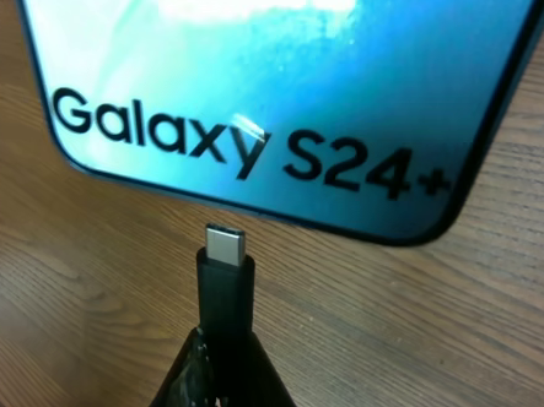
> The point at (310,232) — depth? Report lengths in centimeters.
32.0
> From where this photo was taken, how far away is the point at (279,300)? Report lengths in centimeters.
32.6
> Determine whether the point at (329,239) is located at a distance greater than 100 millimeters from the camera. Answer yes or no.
Yes.
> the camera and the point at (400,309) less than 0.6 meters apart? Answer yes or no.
Yes.
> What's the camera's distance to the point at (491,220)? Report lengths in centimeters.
27.7
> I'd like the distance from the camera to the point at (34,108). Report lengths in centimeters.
46.0
